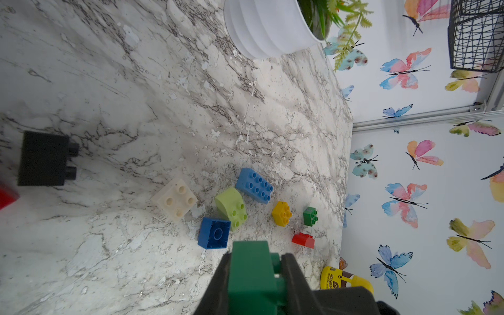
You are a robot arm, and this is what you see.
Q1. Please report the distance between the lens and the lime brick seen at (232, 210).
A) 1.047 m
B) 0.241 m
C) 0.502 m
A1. B

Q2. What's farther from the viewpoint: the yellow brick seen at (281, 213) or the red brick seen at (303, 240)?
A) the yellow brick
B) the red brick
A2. B

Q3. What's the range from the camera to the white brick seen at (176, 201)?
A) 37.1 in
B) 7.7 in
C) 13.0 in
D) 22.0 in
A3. B

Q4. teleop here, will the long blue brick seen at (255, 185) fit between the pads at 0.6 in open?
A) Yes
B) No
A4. B

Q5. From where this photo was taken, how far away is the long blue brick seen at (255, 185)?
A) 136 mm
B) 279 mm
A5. B

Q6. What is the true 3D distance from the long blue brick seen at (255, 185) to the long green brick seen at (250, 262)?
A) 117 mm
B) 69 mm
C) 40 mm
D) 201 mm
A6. D

